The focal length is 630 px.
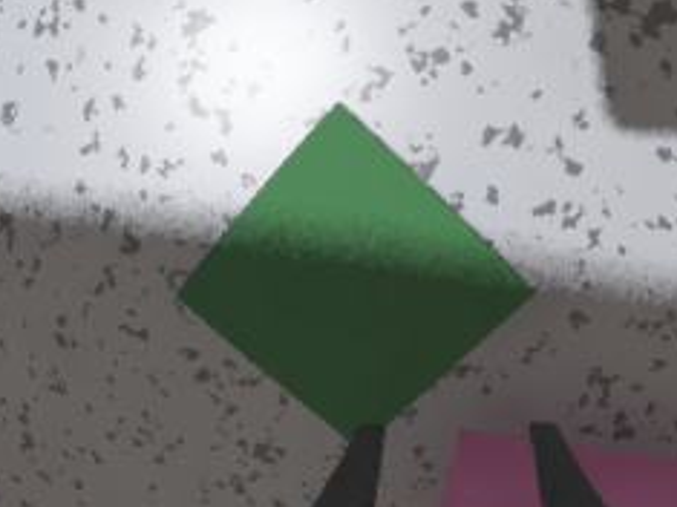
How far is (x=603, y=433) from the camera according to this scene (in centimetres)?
16.9

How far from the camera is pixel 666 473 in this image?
0.160m

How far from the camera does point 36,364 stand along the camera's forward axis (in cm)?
19.5

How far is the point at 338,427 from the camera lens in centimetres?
18.0

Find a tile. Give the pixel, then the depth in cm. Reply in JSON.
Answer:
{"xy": [352, 280], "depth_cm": 16.5}

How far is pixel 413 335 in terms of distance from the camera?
16.7 cm
